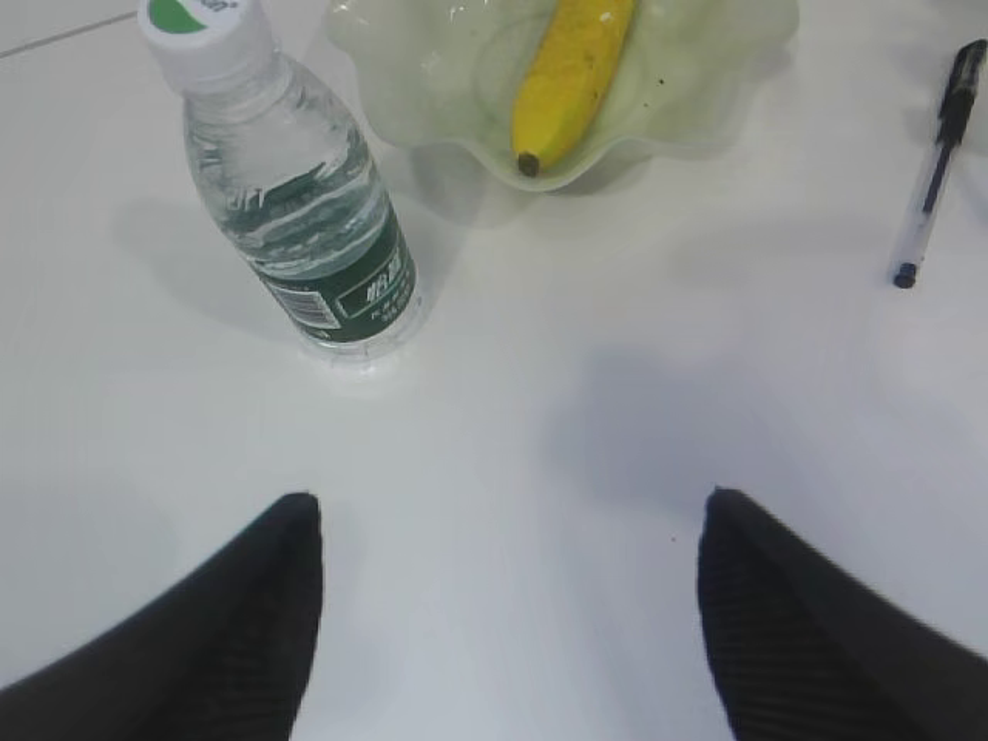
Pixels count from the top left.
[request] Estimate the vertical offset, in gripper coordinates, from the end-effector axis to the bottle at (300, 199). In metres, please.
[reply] 0.029 m up.
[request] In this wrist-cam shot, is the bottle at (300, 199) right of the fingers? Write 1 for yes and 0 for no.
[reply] 0
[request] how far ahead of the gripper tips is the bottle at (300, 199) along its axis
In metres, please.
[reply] 0.143 m.
